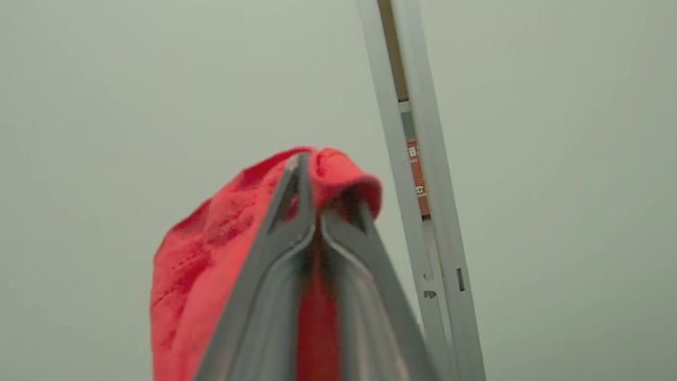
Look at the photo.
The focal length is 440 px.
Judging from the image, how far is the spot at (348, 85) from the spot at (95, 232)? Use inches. 15.8 in.
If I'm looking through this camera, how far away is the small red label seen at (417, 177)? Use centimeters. 66.4 cm.
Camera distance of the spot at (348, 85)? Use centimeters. 62.2 cm.
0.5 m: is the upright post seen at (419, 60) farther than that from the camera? Yep.
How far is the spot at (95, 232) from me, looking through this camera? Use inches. 22.3 in.
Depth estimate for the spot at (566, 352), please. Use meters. 0.738 m.
